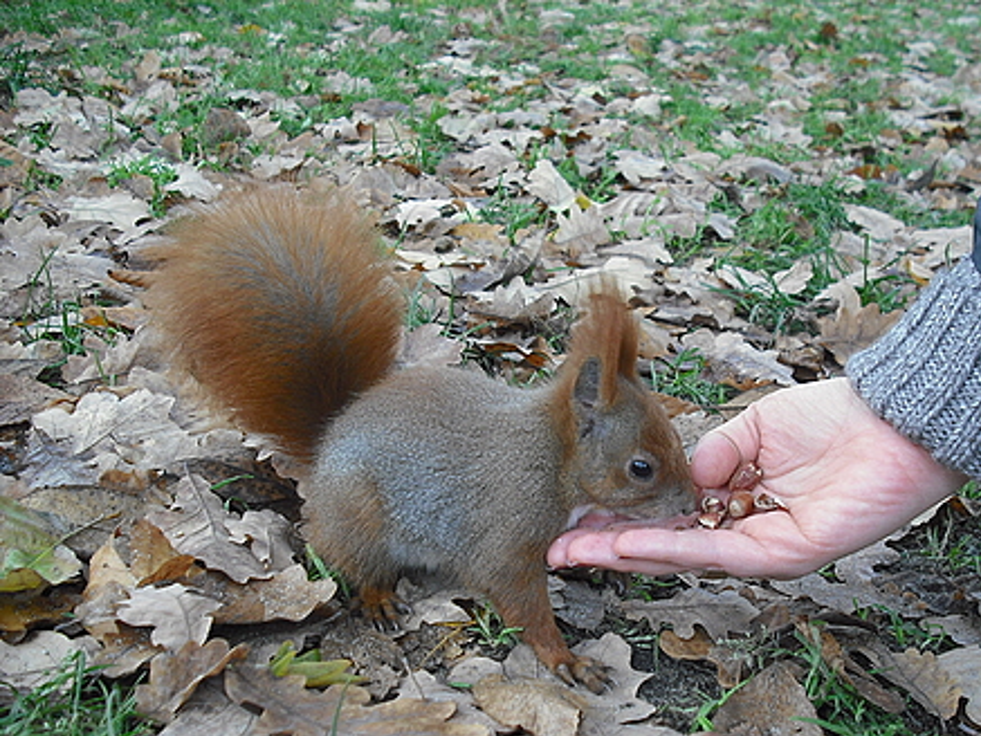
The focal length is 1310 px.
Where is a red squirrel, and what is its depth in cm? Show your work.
Pixel: (411, 425)
Edge pixels: (156, 245), (672, 514)
Apparent span = sqrt((672 - 156)^2 + (514 - 245)^2) = 582 px
Physical span ≈ 25.1 cm
Depth = focal length * physical span / apparent span = 1310 * 25.1 / 582 = 56.5 cm
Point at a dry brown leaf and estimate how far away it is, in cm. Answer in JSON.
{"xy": [362, 728], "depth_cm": 45.7}
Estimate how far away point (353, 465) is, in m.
0.565
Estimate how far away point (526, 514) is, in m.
0.554
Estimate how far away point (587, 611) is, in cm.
56.4
